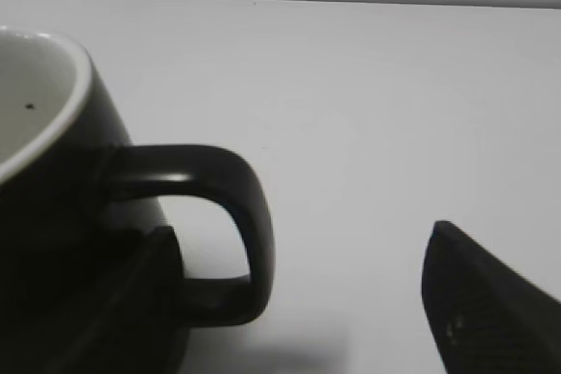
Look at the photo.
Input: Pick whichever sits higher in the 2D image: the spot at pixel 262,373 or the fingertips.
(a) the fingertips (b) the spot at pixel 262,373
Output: (a)
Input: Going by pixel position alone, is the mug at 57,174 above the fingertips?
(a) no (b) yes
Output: (b)
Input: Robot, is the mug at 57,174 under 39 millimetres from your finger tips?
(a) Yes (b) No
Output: (b)
